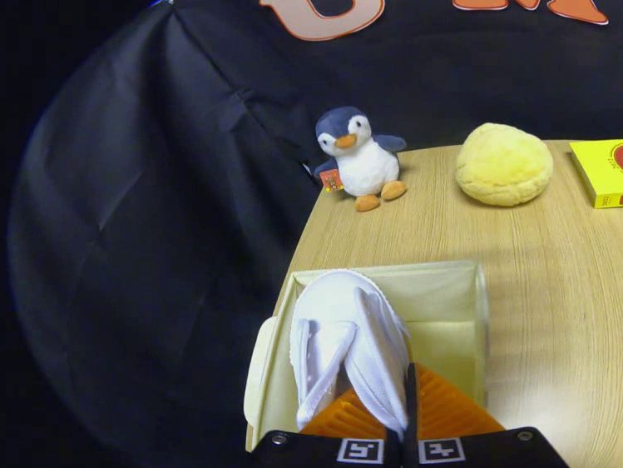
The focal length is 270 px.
Depth to the worktop at x=566, y=295, please. Measure in inches.
Answer:
9.1
ok so the single open storage box at x=453, y=295 and the spot at pixel x=269, y=274, which one is further away from the camera in this shot
Answer:
spot at pixel x=269, y=274
What's the depth of the spot at pixel x=460, y=287 in this frame, in inches?
Answer:
8.2
Guess how far the spot at pixel x=316, y=75 is from the lens. Measure in inches.
Answer:
24.3
Can you tell how far the spot at pixel x=223, y=166 is from the camera, in inches?
Answer:
31.4
